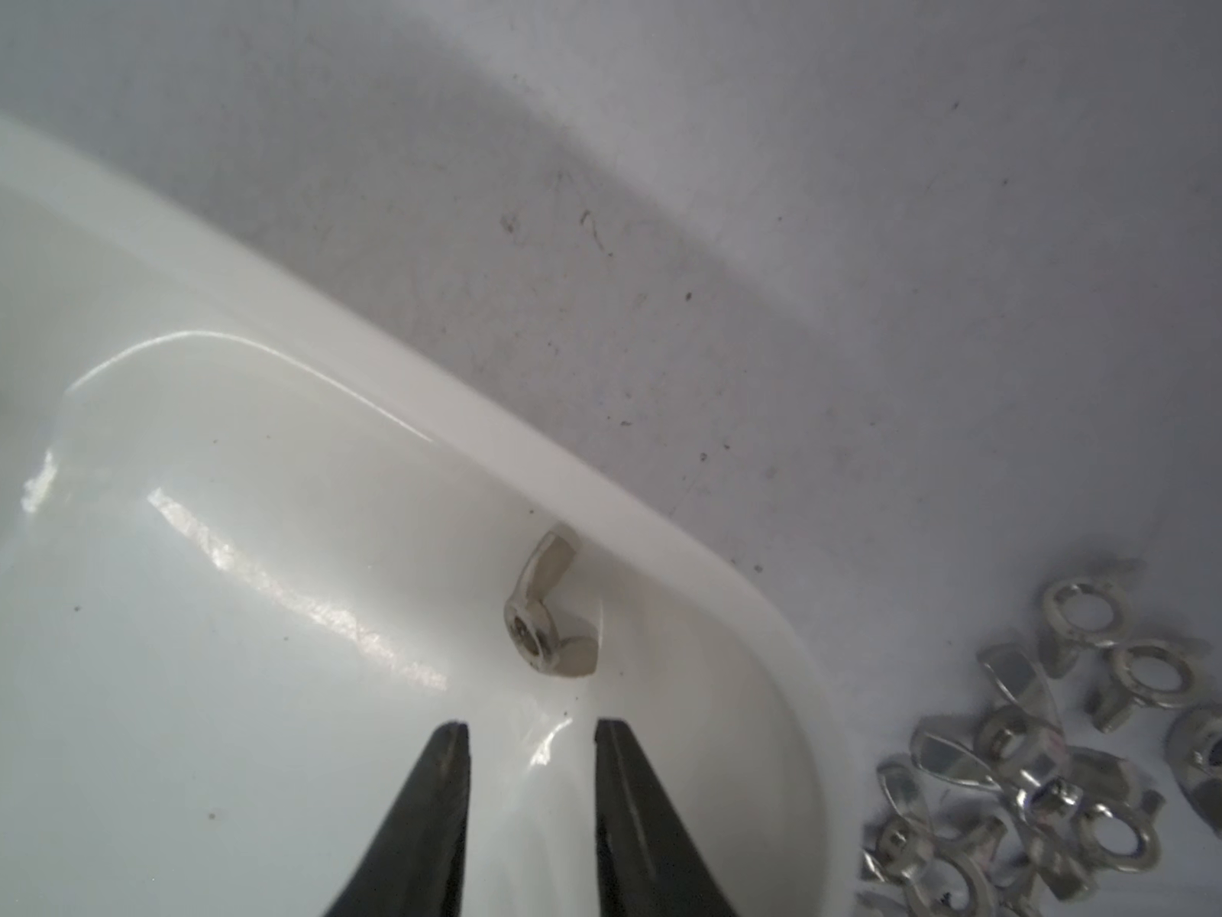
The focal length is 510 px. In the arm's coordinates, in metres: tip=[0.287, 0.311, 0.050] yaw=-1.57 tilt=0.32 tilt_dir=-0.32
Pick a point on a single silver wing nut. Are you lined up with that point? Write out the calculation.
Single silver wing nut: at (529, 629)
Where the gripper would land: (527, 659)
Error right in the picture ~ 0.000 m
Error up in the picture ~ 0.007 m
Picture right, in the arm's axes = (cos(yaw), sin(yaw)) = (cos(-1.57), sin(-1.57)) = (0.001, -1.000)
Picture up, in the arm's axes = (-sin(yaw), cos(yaw)) = (1.000, 0.001)
Move = error right * picture right + error up * picture up = 0.000 * (0.001, -1.000) + 0.007 * (1.000, 0.001) = (0.007, 0.000) m
New position = tip + move = (0.287, 0.311) + (0.007, 0.000) = (0.294, 0.311) m
Length of the move = sqrt(0.007**2 + 0.000**2) = 0.007 m
Lined up (within 0.02 m)? 0.007 < 0.02, so yes
